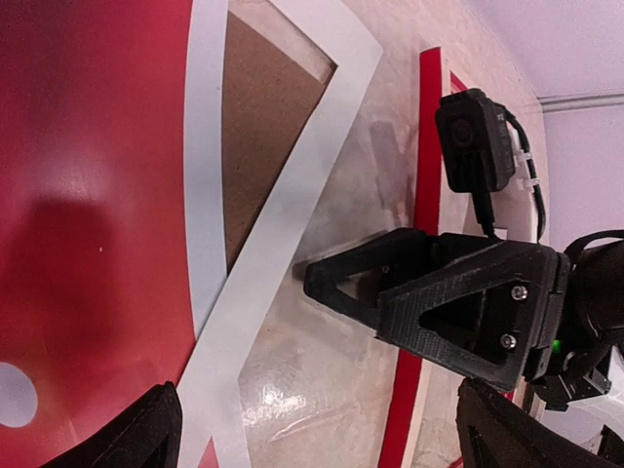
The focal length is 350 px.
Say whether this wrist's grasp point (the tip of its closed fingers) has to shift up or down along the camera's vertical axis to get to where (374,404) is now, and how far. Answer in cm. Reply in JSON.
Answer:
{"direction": "down", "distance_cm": 6.7}

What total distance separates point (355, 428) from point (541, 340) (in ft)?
0.450

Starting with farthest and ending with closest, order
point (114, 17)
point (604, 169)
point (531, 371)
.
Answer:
point (604, 169) → point (531, 371) → point (114, 17)

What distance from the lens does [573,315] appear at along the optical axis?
17.1 cm

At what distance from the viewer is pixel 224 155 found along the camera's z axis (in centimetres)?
14.3

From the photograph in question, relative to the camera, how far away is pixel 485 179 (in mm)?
158

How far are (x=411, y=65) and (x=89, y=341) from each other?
0.899 feet

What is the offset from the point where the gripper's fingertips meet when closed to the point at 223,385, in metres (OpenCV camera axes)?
(-0.042, 0.018, 0.050)

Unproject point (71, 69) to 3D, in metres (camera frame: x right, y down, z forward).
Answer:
(-0.091, -0.062, 0.097)

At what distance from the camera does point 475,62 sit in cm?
34.0

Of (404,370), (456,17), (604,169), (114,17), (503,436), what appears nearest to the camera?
(503,436)

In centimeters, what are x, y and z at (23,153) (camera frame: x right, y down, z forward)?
(-10.1, -2.8, 8.9)

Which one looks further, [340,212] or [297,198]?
[340,212]

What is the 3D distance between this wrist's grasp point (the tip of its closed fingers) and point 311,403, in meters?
0.096

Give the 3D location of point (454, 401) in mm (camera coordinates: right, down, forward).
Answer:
(148, 174, 311)

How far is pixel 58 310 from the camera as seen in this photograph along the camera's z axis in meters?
0.098

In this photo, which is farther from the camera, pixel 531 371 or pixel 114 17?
pixel 531 371

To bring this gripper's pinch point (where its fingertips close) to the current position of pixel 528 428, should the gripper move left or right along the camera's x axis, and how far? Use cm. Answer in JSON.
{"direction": "right", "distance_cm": 4.8}

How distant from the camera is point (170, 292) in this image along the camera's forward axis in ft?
0.420

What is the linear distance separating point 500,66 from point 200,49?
17.90 inches

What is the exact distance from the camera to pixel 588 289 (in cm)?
16.4

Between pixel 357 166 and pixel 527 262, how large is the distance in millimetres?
114

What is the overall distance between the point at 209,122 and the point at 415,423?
238 millimetres

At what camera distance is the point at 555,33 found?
1.266 feet

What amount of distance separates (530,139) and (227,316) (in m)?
0.589

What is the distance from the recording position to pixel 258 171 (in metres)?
0.155

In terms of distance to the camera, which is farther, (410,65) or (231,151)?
(410,65)
